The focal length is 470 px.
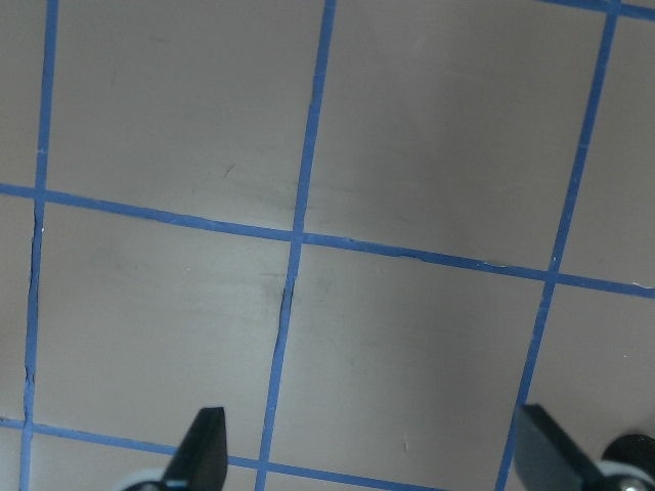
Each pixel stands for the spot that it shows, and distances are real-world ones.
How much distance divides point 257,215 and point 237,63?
13.4 cm

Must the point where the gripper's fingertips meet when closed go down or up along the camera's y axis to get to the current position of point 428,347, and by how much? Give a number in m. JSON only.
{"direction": "down", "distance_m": 0.041}

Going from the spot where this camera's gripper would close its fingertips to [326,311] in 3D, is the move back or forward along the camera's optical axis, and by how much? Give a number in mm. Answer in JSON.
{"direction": "forward", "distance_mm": 292}

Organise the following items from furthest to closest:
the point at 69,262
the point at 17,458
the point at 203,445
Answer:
the point at 17,458, the point at 69,262, the point at 203,445

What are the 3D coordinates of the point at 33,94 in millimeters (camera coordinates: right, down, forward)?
(-269, -135, 424)

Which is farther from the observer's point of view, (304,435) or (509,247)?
(304,435)

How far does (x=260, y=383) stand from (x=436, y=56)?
13.58 inches

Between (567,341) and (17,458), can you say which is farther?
(17,458)

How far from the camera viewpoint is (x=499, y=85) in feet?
1.363

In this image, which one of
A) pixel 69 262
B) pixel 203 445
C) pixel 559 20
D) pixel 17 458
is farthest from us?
pixel 17 458

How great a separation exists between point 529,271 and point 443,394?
5.70 inches

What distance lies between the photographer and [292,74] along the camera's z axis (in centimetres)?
41.7

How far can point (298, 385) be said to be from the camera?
1.526ft

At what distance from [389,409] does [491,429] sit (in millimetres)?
104

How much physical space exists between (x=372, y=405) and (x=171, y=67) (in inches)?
14.48

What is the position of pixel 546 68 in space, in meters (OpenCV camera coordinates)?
(0.187, -0.154, 0.412)

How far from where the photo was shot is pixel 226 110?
42.3 centimetres

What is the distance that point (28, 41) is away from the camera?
416 mm

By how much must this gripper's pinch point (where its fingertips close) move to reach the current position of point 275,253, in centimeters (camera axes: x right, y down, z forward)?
(-6.5, -5.0, 28.3)

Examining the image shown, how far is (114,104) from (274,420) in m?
0.335

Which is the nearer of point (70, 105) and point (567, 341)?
point (70, 105)

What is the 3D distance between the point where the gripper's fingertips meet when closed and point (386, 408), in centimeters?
32.7

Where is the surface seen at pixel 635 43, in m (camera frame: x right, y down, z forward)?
(0.262, -0.174, 0.407)

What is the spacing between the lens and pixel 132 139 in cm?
42.9

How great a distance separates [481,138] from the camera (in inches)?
16.66

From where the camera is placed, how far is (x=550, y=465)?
0.401ft

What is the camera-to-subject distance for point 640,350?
1.487 feet
